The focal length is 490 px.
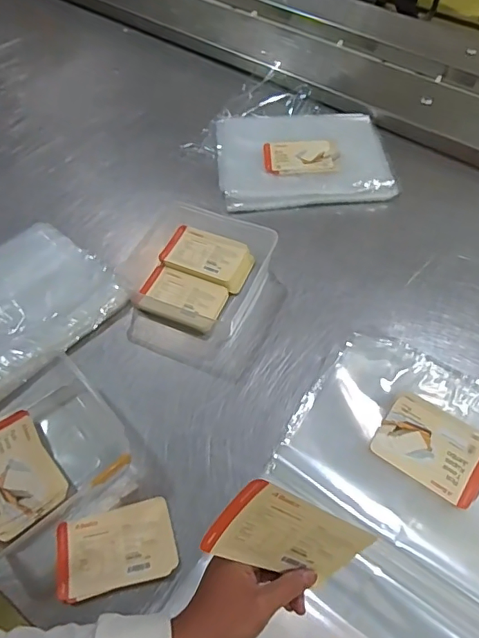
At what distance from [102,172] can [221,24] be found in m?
0.616

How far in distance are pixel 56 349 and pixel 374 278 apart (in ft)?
1.654

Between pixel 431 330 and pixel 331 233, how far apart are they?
234 millimetres

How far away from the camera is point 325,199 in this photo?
2.910 feet

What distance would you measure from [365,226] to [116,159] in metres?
0.512

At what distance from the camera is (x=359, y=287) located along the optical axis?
77.9cm

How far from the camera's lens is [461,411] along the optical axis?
2.034 ft

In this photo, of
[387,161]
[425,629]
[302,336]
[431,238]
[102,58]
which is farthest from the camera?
[102,58]

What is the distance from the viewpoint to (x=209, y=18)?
128.7 cm

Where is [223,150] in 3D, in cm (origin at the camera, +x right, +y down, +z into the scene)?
(-3.3, -33.5, 97.2)

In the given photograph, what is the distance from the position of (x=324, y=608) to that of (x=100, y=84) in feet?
3.763

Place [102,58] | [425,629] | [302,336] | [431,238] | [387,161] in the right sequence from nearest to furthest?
[425,629], [302,336], [431,238], [387,161], [102,58]

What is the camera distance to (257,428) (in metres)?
0.654

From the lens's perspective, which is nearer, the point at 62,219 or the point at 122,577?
the point at 122,577

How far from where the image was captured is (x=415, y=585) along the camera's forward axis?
54.2 centimetres

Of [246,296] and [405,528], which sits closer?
[405,528]

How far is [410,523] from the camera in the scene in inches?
22.62

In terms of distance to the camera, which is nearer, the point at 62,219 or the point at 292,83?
the point at 62,219

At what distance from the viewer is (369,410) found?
24.84 inches

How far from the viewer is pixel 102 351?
0.721 m

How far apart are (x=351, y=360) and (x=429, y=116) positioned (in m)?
0.643

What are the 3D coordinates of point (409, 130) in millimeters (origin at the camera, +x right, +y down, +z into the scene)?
(353, -393, 1016)

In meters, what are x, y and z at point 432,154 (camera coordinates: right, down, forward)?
(0.392, -0.333, 0.988)
